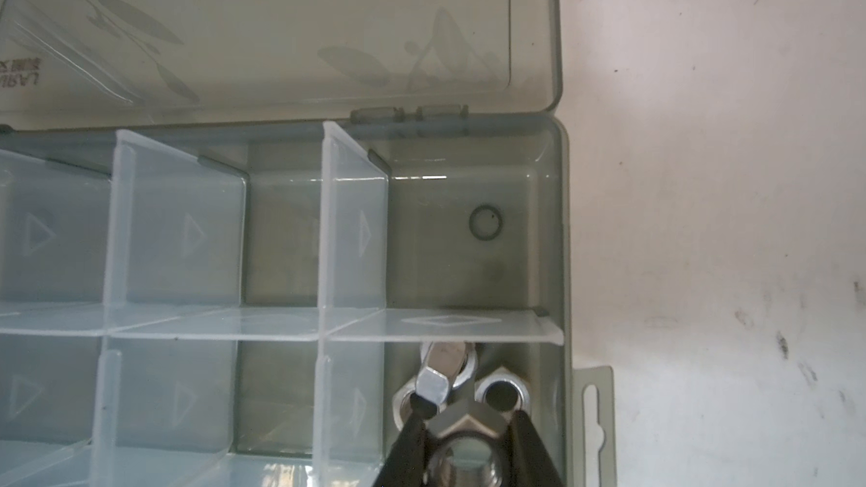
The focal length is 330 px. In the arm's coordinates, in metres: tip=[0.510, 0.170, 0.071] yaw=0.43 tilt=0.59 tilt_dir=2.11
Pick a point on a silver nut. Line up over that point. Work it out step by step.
Silver nut: pixel (501, 379)
Where the gripper would land: (463, 435)
Gap right in the picture ≈ 0.013 m
Gap up in the picture ≈ 0.006 m
Picture right, in the arm's axes = (cos(yaw), sin(yaw)) = (cos(0.43), sin(0.43)) = (0.909, 0.417)
Picture up, in the arm's axes = (-sin(yaw), cos(yaw)) = (-0.417, 0.909)
Move = gap right × picture right + gap up × picture up = 0.013 × (0.909, 0.417) + 0.006 × (-0.417, 0.909) = (0.009, 0.011) m
Target = tip + move = (0.510, 0.170) + (0.009, 0.011) = (0.519, 0.181) m
Length of the move = √(0.009² + 0.011²) = 0.014 m
Already lined up (within 0.02 m)? 0.014 < 0.02, so yes
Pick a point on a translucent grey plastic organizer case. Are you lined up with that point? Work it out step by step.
Translucent grey plastic organizer case: pixel (235, 249)
Where the gripper would land: (463, 435)
Gap right in the picture ≈ -0.111 m
Gap up in the picture ≈ 0.056 m
Picture right, in the arm's axes = (cos(yaw), sin(yaw)) = (cos(0.43), sin(0.43)) = (0.909, 0.417)
Picture up, in the arm's axes = (-sin(yaw), cos(yaw)) = (-0.417, 0.909)
Move = gap right × picture right + gap up × picture up = -0.111 × (0.909, 0.417) + 0.056 × (-0.417, 0.909) = (-0.124, 0.005) m
Target = tip + move = (0.510, 0.170) + (-0.124, 0.005) = (0.386, 0.175) m
Length of the move = √((-0.124)² + 0.005²) = 0.124 m
Lined up (within 0.02 m)? 0.124 ≥ 0.02, so no
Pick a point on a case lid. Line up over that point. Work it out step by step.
Case lid: pixel (134, 41)
Where the gripper would land: (463, 435)
Gap right in the picture ≈ -0.190 m
Gap up in the picture ≈ 0.166 m
Picture right, in the arm's axes = (cos(yaw), sin(yaw)) = (cos(0.43), sin(0.43)) = (0.909, 0.417)
Picture up, in the arm's axes = (-sin(yaw), cos(yaw)) = (-0.417, 0.909)
Move = gap right × picture right + gap up × picture up = -0.190 × (0.909, 0.417) + 0.166 × (-0.417, 0.909) = (-0.242, 0.072) m
Target = tip + move = (0.510, 0.170) + (-0.242, 0.072) = (0.268, 0.242) m
Length of the move = √((-0.242)² + 0.072²) = 0.252 m
Already lined up (within 0.02 m)? 0.252 ≥ 0.02, so no
